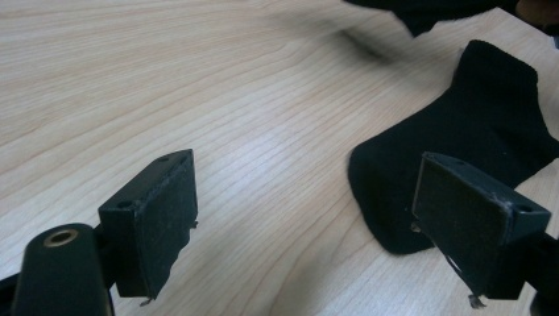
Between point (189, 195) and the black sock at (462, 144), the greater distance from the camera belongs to the black sock at (462, 144).
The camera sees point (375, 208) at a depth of 0.15 meters.
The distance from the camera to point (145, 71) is 0.17 meters.
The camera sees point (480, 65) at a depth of 0.26 meters.
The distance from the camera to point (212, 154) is 0.14 meters.
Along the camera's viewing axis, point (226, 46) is 0.20 meters out.
